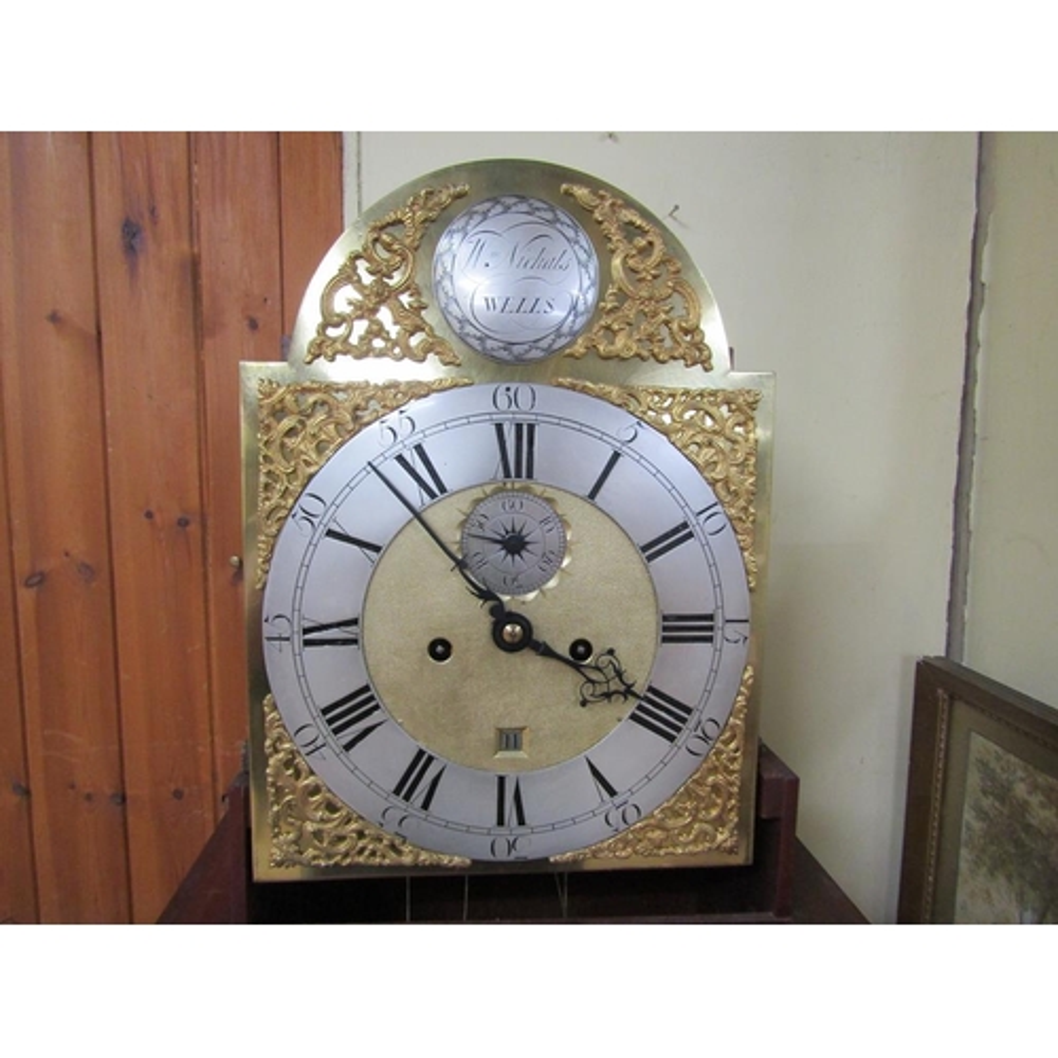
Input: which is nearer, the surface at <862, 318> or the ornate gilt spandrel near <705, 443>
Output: The ornate gilt spandrel near <705, 443>
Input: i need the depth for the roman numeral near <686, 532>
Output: Approximately 422 mm
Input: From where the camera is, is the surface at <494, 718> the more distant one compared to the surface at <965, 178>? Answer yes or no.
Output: No
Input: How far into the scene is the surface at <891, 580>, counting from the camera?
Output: Approximately 571 mm
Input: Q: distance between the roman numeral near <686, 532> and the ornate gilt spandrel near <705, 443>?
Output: Approximately 53 mm
